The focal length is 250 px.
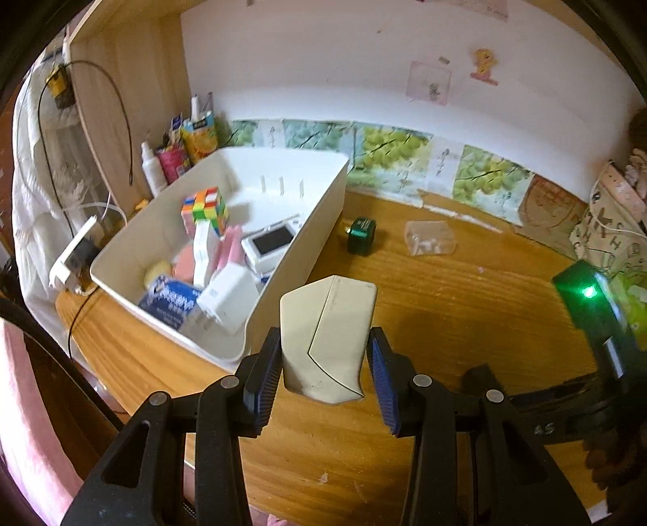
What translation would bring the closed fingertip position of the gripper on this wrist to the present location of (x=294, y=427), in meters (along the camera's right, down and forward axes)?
(-0.025, 0.100, 0.052)

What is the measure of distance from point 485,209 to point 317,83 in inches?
15.42

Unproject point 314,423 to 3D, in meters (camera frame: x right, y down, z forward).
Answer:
(-0.009, 0.131, 0.185)

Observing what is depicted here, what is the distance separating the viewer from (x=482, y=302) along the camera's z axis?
0.851ft

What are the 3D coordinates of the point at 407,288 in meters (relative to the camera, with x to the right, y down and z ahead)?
(0.097, 0.020, 0.277)

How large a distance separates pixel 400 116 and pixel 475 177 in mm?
180

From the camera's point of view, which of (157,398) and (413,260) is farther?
(413,260)

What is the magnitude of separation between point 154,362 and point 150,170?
404 millimetres

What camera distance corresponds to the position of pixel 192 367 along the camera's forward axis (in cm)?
21.5

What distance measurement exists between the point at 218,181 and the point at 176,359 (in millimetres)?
306

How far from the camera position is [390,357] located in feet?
0.286

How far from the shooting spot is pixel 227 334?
0.788 feet

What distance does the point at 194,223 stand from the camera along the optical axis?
0.315 meters

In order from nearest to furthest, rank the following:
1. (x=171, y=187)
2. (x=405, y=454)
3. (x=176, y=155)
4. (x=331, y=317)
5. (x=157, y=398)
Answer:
(x=157, y=398), (x=331, y=317), (x=405, y=454), (x=171, y=187), (x=176, y=155)

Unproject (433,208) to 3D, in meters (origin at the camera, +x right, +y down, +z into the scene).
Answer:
(0.185, -0.106, 0.383)

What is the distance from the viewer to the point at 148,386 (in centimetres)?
19.5

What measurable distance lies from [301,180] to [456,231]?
0.257 meters

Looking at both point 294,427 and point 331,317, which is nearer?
point 331,317

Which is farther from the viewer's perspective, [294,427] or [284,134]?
[284,134]

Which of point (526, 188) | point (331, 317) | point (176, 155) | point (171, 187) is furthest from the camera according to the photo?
point (176, 155)

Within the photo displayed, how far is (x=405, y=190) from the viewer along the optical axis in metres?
0.414

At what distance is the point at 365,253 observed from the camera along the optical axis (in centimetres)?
30.7

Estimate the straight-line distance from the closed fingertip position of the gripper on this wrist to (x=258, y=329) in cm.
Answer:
6.6

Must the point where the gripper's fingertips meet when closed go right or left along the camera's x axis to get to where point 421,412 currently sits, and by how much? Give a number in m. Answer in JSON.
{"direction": "right", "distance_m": 0.030}

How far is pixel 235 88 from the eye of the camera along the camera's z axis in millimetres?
409

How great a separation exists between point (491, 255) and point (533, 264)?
0.303 ft

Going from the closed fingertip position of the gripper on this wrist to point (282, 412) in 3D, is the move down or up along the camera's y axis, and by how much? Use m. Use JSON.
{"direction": "down", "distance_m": 0.089}
